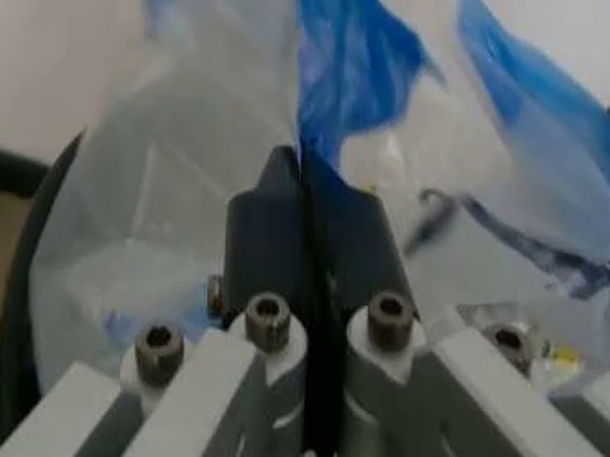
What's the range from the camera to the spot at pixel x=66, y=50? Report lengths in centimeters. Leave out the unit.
50.0
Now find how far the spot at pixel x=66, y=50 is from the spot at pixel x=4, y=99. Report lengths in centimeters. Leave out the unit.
9.1
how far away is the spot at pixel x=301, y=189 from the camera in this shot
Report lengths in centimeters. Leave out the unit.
13.0
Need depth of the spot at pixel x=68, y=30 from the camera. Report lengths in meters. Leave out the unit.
0.487
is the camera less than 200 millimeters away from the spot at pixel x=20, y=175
No.
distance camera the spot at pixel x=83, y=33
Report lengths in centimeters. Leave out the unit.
49.2
